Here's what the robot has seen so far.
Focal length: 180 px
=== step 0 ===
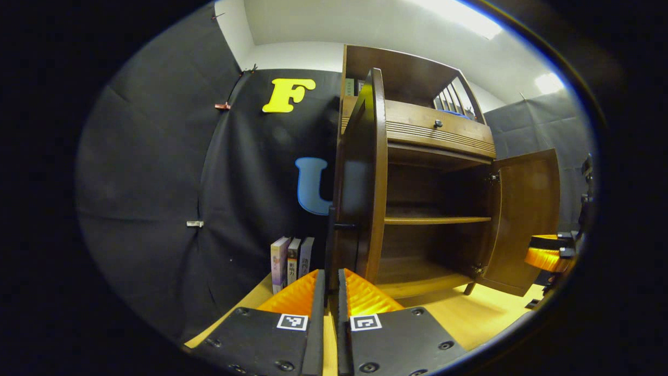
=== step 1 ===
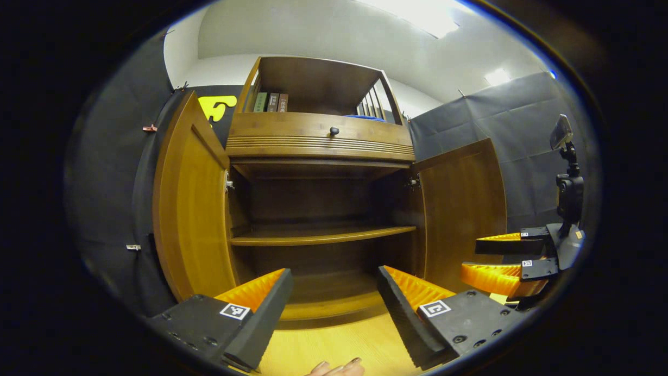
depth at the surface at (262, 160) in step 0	84.6 cm
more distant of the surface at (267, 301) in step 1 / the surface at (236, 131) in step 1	the surface at (236, 131) in step 1
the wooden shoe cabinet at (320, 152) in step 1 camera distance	45.3 cm
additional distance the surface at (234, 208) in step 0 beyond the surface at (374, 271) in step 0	65.1 cm
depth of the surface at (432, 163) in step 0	60.8 cm
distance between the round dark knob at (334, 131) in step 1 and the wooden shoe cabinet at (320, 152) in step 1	8.1 cm
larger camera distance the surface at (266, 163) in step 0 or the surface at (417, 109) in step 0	the surface at (266, 163) in step 0
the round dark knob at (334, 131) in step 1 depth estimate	45.8 cm
